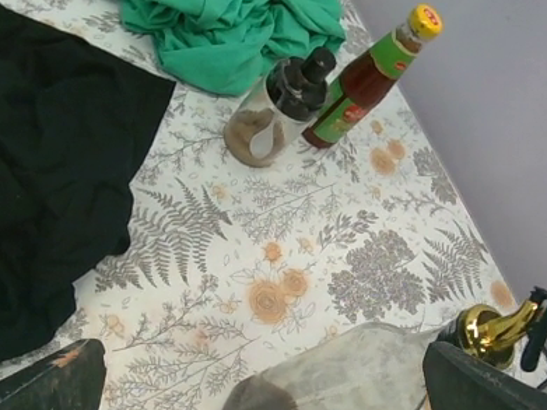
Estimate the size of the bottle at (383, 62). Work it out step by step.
Actual size ≈ 18.9 cm
Endpoints: (307, 139), (435, 11)
Size in the image = √((435 − 307)² + (139 − 11)²) = 181 px
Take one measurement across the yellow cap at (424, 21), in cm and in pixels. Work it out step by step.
Actual size ≈ 3.1 cm
Endpoints: (413, 10), (437, 34)
Size in the image = √((437 − 413)² + (34 − 10)²) = 34 px
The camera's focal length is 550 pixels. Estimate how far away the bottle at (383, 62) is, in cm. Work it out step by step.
Distance from the camera = focal length × actual size / size in the image = 550 × 18.9 / 181 = 57.4 cm
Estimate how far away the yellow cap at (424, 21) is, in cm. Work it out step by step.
Distance from the camera = focal length × actual size / size in the image = 550 × 3.1 / 34 = 50.1 cm
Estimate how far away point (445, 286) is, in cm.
67.5
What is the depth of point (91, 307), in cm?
44.6
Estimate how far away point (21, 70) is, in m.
0.440
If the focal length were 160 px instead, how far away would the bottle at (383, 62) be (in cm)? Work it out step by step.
Distance from the camera = focal length × actual size / size in the image = 160 × 18.9 / 181 = 16.7 cm
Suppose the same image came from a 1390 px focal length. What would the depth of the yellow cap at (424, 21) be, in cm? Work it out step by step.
Distance from the camera = focal length × actual size / size in the image = 1390 × 3.1 / 34 = 126.7 cm
